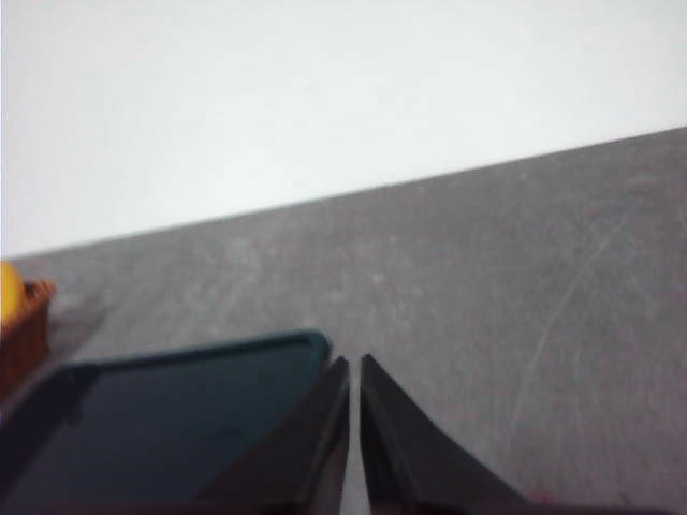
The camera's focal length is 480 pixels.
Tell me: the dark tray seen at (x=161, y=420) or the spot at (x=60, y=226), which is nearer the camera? The dark tray seen at (x=161, y=420).
